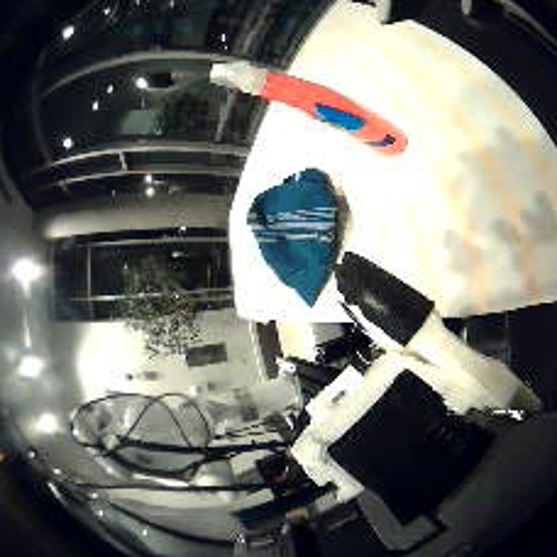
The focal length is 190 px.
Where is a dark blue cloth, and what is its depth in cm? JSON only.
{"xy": [294, 216], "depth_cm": 36.7}
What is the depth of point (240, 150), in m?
2.026
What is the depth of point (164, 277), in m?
1.937
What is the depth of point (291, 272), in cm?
42.4
